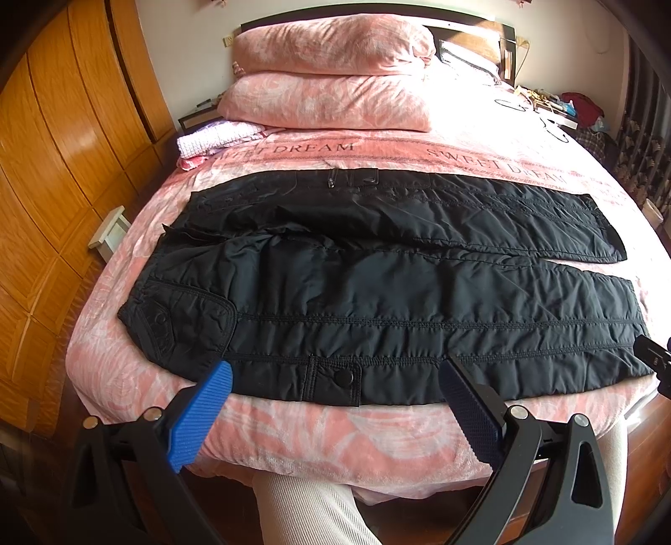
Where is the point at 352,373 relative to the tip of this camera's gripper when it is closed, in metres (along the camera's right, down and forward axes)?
(0.018, 0.055, 0.120)

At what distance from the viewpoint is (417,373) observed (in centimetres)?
24.4

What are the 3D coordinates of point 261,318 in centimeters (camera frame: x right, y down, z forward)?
(-8.7, 4.0, 29.5)

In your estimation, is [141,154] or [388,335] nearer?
[388,335]

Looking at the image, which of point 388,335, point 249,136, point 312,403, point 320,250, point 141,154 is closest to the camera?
point 312,403

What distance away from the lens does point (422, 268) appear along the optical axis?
31.4 centimetres

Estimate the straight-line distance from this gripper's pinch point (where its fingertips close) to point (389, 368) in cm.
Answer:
14.2

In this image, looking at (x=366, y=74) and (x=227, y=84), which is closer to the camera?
(x=366, y=74)

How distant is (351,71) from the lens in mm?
510

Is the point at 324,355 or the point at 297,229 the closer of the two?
the point at 324,355

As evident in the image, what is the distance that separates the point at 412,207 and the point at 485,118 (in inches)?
28.99

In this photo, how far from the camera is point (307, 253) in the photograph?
0.34m

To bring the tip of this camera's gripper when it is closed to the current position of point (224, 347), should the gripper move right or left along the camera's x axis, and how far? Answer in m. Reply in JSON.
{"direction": "left", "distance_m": 0.130}

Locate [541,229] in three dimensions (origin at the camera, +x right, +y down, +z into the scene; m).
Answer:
(0.350, -0.094, 0.326)

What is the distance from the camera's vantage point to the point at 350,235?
0.35 m

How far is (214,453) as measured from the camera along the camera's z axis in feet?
0.73

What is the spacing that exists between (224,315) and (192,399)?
0.778 feet

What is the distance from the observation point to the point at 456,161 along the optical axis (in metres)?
0.49

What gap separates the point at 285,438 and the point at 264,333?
4.73 inches

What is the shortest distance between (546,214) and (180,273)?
639 millimetres

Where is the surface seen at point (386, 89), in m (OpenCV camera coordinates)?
(0.133, -0.512, 0.524)

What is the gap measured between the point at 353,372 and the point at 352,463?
9.4 cm

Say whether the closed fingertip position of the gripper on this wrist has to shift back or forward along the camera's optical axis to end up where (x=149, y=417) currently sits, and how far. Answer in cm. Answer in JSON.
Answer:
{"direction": "back", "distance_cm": 7.0}

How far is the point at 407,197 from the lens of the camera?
38.2 centimetres

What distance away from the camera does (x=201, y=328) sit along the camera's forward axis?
291 millimetres

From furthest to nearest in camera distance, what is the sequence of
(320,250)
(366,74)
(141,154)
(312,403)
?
1. (141,154)
2. (366,74)
3. (320,250)
4. (312,403)

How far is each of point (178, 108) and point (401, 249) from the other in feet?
7.79
